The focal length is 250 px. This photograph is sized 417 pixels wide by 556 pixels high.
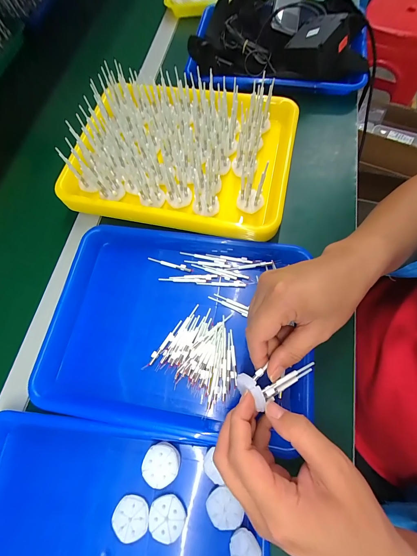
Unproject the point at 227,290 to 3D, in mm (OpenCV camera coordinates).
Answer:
(27, 17, 348)

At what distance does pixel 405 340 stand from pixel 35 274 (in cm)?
90.9

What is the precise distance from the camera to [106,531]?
0.269m

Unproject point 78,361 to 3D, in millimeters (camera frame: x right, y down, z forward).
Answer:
(-167, 107, 321)

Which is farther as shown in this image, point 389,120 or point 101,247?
point 389,120

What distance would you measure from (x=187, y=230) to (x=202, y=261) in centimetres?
5.0

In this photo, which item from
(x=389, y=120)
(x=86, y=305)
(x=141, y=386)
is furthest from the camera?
(x=389, y=120)

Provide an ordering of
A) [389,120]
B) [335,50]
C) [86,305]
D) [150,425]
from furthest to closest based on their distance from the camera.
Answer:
[389,120], [335,50], [86,305], [150,425]

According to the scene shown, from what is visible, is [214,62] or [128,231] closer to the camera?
[128,231]

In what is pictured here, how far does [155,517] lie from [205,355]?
170 mm

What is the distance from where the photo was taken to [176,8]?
0.545m

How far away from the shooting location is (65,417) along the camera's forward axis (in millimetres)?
287

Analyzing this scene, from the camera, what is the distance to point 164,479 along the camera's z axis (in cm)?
26.3

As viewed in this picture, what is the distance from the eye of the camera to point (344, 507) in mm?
177

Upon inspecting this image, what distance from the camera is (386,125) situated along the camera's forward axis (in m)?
0.786

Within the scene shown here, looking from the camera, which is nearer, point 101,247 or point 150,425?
point 150,425

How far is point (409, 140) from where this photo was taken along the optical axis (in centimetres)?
75.1

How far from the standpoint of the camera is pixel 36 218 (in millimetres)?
728

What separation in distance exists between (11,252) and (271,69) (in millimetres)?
797

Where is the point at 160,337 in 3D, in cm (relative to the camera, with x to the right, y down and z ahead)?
(-6.4, 8.0, 33.5)

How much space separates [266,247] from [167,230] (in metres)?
0.144

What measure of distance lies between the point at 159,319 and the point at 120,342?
60 millimetres

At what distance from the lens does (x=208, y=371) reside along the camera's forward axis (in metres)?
0.300
